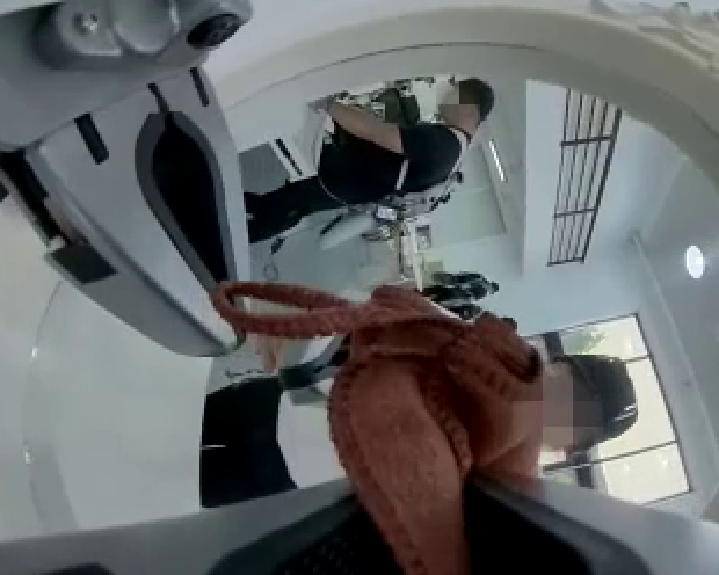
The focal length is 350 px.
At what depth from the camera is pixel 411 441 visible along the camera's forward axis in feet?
0.28

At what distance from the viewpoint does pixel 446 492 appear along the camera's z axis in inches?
3.13

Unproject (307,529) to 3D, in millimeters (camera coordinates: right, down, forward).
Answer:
(-13, 51, 67)

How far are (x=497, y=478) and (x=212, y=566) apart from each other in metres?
0.07

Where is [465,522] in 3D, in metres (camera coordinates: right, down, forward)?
(0.025, 0.062, 0.079)

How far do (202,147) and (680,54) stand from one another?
261 millimetres

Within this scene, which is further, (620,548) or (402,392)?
(402,392)

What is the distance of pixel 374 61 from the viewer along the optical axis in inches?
11.88

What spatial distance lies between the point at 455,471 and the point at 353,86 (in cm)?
35.2

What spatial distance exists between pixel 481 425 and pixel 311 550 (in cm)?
5.8

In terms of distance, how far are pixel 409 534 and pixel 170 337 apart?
0.10 meters

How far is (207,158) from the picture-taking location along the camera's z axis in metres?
0.13

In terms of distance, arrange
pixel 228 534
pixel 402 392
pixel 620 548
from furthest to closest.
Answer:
1. pixel 402 392
2. pixel 228 534
3. pixel 620 548

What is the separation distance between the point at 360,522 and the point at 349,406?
29mm

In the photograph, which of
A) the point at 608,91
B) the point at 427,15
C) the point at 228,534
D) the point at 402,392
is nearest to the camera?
the point at 228,534

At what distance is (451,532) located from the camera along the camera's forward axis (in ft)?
0.24

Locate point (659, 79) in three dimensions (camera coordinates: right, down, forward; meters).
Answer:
(0.180, -0.135, 0.148)

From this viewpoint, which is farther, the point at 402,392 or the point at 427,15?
the point at 427,15

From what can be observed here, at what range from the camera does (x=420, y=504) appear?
77mm

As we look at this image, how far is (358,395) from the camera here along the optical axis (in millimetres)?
91

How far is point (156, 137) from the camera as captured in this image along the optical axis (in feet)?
0.35

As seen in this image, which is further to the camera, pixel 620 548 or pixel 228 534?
pixel 228 534

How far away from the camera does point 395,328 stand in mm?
103
